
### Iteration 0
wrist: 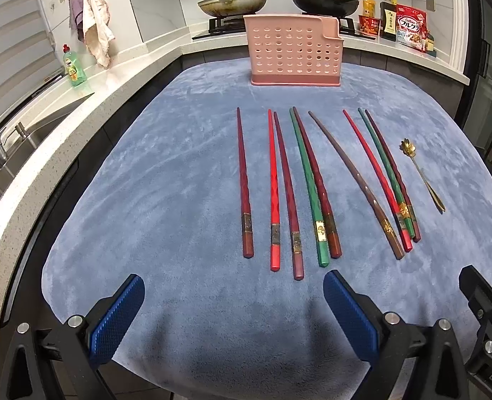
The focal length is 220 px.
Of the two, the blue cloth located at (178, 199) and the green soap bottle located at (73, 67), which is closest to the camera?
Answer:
blue cloth

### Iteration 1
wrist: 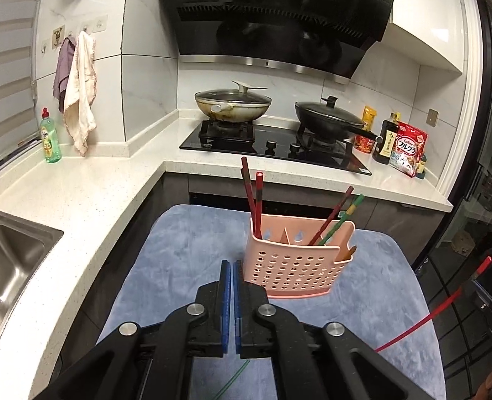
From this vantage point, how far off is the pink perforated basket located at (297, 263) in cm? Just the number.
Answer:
32.4

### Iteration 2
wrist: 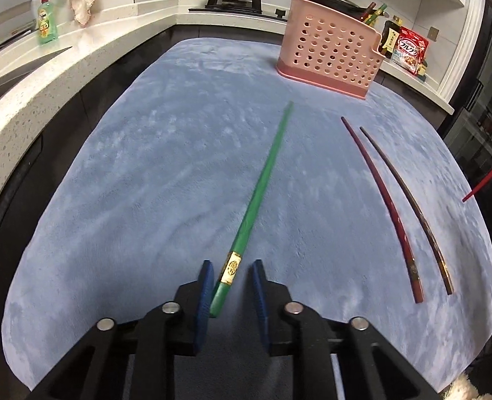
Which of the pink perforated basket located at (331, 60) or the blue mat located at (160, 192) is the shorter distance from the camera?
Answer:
blue mat
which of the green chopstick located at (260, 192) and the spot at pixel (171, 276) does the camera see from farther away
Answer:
green chopstick located at (260, 192)
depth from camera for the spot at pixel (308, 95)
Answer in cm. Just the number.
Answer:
29.1
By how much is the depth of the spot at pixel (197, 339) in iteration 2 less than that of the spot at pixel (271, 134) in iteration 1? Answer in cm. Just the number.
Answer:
92.8
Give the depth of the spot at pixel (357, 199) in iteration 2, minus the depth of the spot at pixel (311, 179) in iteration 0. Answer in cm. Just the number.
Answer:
-3.2
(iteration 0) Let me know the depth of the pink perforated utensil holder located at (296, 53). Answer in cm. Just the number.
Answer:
32.9
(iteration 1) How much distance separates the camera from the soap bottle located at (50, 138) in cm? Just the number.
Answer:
55.6
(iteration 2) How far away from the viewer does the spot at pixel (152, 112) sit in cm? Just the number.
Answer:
20.1
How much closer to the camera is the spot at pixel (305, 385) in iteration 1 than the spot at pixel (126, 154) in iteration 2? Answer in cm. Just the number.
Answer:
11.9
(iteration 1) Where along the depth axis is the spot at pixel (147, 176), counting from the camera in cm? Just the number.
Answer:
57.1
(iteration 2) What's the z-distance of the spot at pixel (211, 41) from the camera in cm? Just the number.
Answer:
41.1
